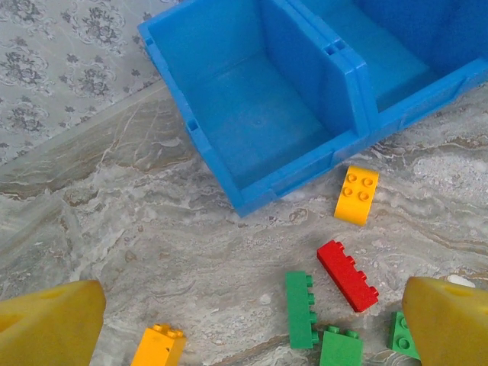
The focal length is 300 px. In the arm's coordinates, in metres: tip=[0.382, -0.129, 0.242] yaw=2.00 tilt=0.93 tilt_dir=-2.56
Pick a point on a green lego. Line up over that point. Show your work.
Green lego: at (302, 318)
Going straight down, the gripper lands at: (297, 321)
Gap right in the image ≈ 0.004 m
Gap up in the image ≈ 0.002 m
Image right, in the arm's axes = (cos(yaw), sin(yaw)) = (cos(2.00), sin(2.00)) = (-0.416, 0.909)
Image up, in the arm's axes = (-sin(yaw), cos(yaw)) = (-0.909, -0.416)
Move = gap right × image right + gap up × image up = 0.004 × (-0.416, 0.909) + 0.002 × (-0.909, -0.416) = (-0.003, 0.003) m
Goal = tip + move = (0.382, -0.129) + (-0.003, 0.003) = (0.379, -0.126) m
Distance to move = √((-0.003)² + 0.003²) = 0.004 m
Already lined up (within 0.02 m)? 0.004 < 0.02, so yes
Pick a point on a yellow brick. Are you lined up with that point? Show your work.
Yellow brick: at (360, 184)
Going straight down, the gripper lands at: (297, 321)
Gap right in the image ≈ 0.074 m
Gap up in the image ≈ 0.129 m
Image right, in the arm's axes = (cos(yaw), sin(yaw)) = (cos(2.00), sin(2.00)) = (-0.416, 0.909)
Image up, in the arm's axes = (-sin(yaw), cos(yaw)) = (-0.909, -0.416)
Move = gap right × image right + gap up × image up = 0.074 × (-0.416, 0.909) + 0.129 × (-0.909, -0.416) = (-0.148, 0.014) m
Goal = tip + move = (0.382, -0.129) + (-0.148, 0.014) = (0.234, -0.115) m
Distance to move = √((-0.148)² + 0.014²) = 0.149 m
Lined up (within 0.02 m)? 0.149 ≥ 0.02, so no
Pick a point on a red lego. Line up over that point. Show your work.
Red lego: at (349, 280)
Going straight down, the gripper lands at: (297, 321)
Gap right in the image ≈ 0.049 m
Gap up in the image ≈ 0.033 m
Image right, in the arm's axes = (cos(yaw), sin(yaw)) = (cos(2.00), sin(2.00)) = (-0.416, 0.909)
Image up, in the arm's axes = (-sin(yaw), cos(yaw)) = (-0.909, -0.416)
Move = gap right × image right + gap up × image up = 0.049 × (-0.416, 0.909) + 0.033 × (-0.909, -0.416) = (-0.050, 0.031) m
Goal = tip + move = (0.382, -0.129) + (-0.050, 0.031) = (0.332, -0.098) m
Distance to move = √((-0.050)² + 0.031²) = 0.059 m
Already lined up (within 0.02 m)? 0.059 ≥ 0.02, so no
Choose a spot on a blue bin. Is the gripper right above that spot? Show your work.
Blue bin: at (285, 87)
Going straight down, the gripper lands at: (297, 321)
Gap right in the image ≈ 0.005 m, ignoring height (the point only appears left of the landing spot because of the viewpoint)
Gap up in the image ≈ 0.285 m
Image right, in the arm's axes = (cos(yaw), sin(yaw)) = (cos(2.00), sin(2.00)) = (-0.416, 0.909)
Image up, in the arm's axes = (-sin(yaw), cos(yaw)) = (-0.909, -0.416)
Move = gap right × image right + gap up × image up = 0.005 × (-0.416, 0.909) + 0.285 × (-0.909, -0.416) = (-0.261, -0.114) m
Goal = tip + move = (0.382, -0.129) + (-0.261, -0.114) = (0.121, -0.243) m
Distance to move = √((-0.261)² + (-0.114)²) = 0.285 m
Lined up (within 0.02 m)? 0.285 ≥ 0.02, so no
